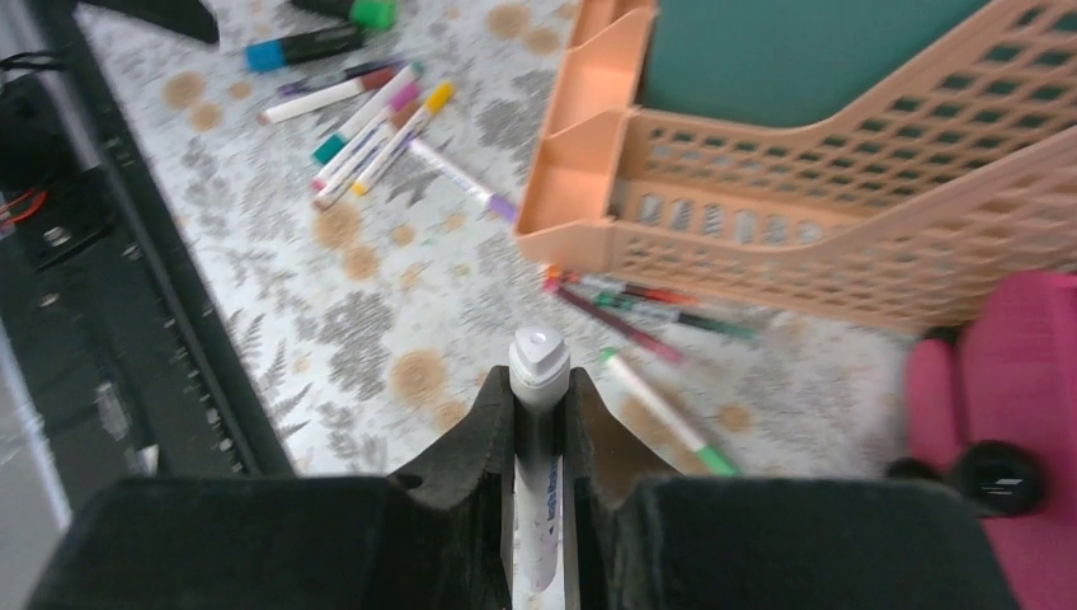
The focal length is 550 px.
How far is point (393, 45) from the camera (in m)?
0.493
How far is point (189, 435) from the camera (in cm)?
40.6
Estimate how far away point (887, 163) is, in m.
0.339
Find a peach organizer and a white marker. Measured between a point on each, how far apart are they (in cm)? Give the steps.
Peach organizer: pixel (798, 206), depth ≈ 41.2 cm
White marker: pixel (436, 102), depth ≈ 46.4 cm
Offset across the image ≈ 29.9 cm
Depth offset = 46.4 − 41.2 = 5.2 cm
Straight-line distance = √(offset across the image² + depth offset²) = √(29.9² + 5.2²) = 30.3 cm
